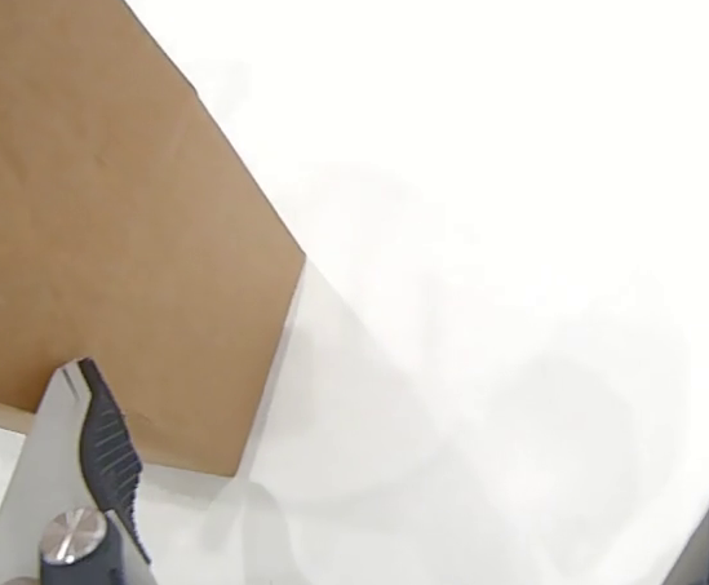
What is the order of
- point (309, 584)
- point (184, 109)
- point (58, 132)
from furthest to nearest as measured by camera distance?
point (309, 584) > point (184, 109) > point (58, 132)

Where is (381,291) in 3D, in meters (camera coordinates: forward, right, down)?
(0.216, 0.007, 0.000)

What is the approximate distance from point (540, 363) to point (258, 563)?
10.6 cm

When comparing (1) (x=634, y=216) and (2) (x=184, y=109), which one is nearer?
(2) (x=184, y=109)

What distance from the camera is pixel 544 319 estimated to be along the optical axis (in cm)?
19.6

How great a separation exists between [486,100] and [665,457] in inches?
5.81

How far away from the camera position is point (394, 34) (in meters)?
0.266

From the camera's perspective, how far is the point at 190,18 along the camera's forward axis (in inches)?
11.81

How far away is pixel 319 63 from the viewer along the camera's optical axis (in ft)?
0.881

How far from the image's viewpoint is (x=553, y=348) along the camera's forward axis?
19.1 cm

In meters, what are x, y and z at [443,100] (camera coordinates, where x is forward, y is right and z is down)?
(0.245, 0.032, -0.075)

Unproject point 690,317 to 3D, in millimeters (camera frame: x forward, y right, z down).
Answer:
(184, 104, 8)

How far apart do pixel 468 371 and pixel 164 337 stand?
0.296ft

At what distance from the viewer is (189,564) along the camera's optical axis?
0.194 meters

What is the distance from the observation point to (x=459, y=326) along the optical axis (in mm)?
203

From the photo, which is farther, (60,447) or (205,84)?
(205,84)

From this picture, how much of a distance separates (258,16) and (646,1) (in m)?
0.168

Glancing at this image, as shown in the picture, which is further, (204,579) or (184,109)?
(204,579)

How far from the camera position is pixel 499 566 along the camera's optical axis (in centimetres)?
16.9

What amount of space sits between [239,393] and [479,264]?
8.9cm

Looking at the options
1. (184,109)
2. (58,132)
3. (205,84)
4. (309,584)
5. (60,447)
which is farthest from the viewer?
(205,84)

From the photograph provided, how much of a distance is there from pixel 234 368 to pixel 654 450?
12.8 centimetres

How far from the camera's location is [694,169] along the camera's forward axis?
0.205 meters
